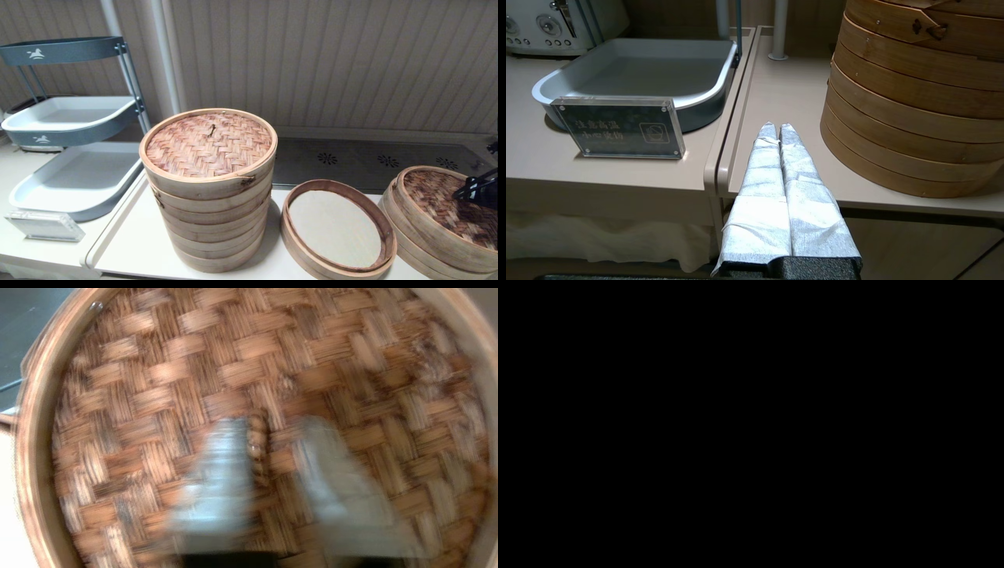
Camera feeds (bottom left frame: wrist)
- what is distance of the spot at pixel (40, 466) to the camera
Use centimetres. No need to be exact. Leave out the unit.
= 14
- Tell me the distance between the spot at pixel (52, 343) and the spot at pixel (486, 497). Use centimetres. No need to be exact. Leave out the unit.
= 25
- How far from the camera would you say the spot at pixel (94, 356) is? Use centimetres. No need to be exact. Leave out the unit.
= 15
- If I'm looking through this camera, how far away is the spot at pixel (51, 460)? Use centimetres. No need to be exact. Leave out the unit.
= 14
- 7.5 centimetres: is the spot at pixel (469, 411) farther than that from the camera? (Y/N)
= Y.
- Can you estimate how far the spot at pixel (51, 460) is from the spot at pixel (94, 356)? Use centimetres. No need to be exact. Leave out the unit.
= 7
